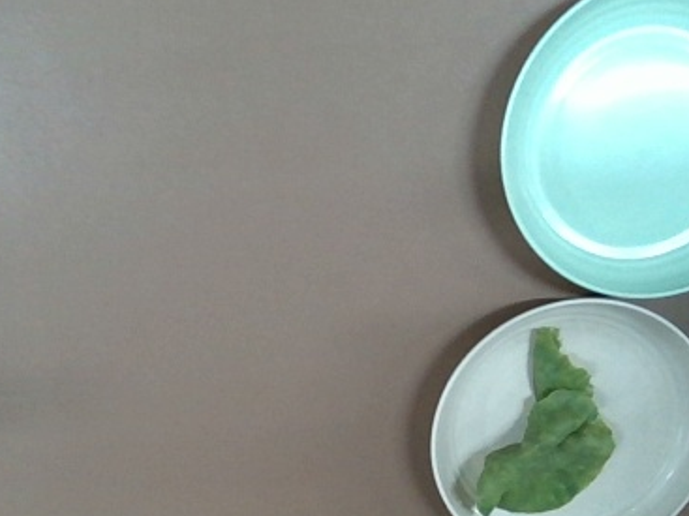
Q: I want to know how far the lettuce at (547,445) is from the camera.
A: Estimated at 19.6in.
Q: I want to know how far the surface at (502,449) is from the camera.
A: Estimated at 20.4in.
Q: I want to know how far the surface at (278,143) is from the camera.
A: Estimated at 18.8in.
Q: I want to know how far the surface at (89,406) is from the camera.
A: Estimated at 19.4in.
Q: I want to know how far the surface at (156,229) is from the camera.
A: Estimated at 18.8in.
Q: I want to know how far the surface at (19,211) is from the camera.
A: Estimated at 18.4in.
